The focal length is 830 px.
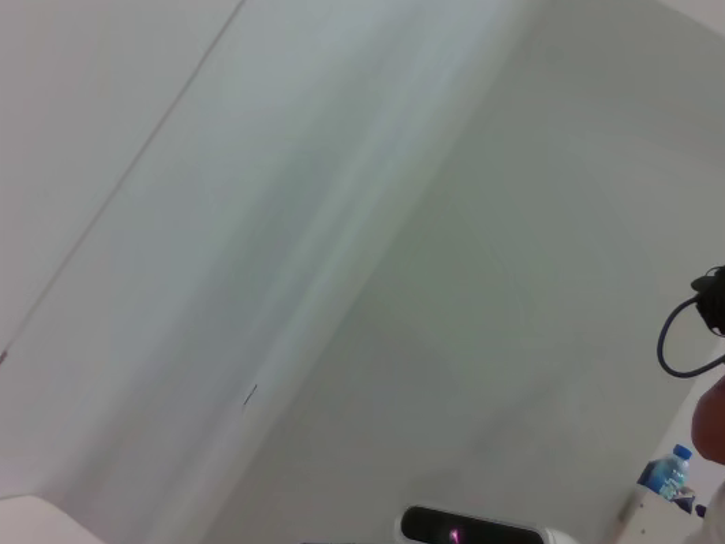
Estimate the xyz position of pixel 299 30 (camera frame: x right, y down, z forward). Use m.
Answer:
(-0.055, -0.213, 0.733)

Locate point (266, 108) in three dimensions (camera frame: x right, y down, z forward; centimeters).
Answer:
(-8.8, -15.1, 76.5)

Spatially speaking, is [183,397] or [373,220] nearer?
[183,397]

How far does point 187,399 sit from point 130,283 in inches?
14.35

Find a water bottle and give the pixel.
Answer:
(668, 473)

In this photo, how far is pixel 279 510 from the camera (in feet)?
5.372

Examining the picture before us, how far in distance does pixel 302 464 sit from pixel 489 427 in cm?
37.7

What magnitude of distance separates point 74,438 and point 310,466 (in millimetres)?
878

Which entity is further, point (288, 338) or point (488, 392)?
point (488, 392)

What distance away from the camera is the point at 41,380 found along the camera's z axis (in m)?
0.689

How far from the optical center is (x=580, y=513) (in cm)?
165.5

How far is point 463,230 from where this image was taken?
1.685 m

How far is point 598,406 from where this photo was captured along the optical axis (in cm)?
166.8

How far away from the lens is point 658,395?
1.670m

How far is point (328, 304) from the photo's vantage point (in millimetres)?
1462

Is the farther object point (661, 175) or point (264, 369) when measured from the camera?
point (661, 175)

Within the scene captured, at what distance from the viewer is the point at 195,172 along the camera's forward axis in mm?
712

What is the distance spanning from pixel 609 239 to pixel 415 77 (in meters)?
0.717
